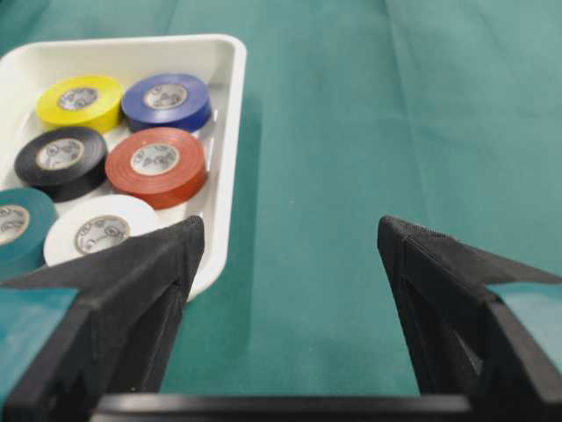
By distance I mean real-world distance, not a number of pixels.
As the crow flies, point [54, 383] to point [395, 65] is 49.5 cm.
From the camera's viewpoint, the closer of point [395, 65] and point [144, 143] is point [144, 143].
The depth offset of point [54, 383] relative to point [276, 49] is -47.5 cm.
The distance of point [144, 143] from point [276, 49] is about 19.8 cm.
